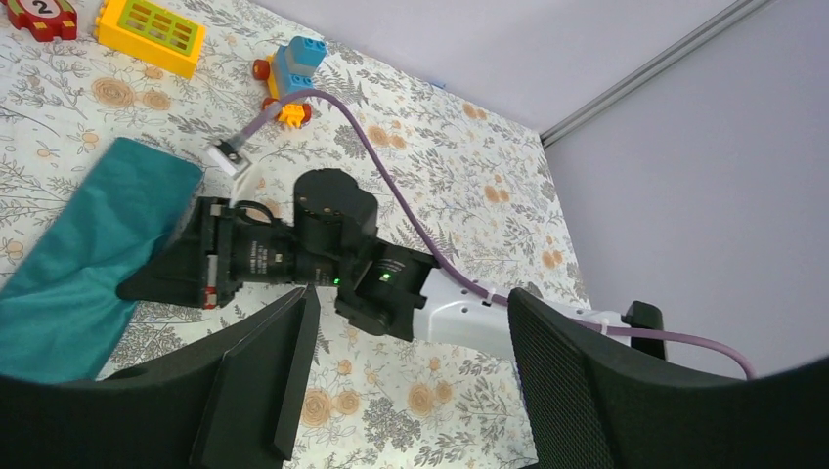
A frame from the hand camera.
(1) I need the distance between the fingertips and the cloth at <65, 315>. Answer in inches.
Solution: around 13.9 inches
